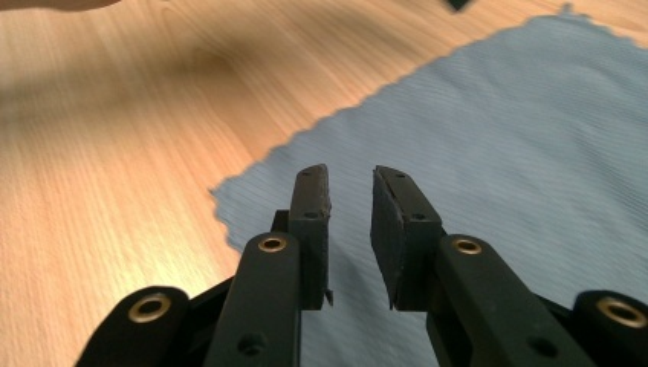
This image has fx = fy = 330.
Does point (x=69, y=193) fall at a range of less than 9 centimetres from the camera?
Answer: nope
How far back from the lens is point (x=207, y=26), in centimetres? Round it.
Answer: 22
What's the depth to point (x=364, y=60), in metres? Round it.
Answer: 0.19
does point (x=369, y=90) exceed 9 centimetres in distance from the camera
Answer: yep
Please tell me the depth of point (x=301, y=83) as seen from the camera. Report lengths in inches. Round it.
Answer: 7
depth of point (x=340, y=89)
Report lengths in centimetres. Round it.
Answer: 18
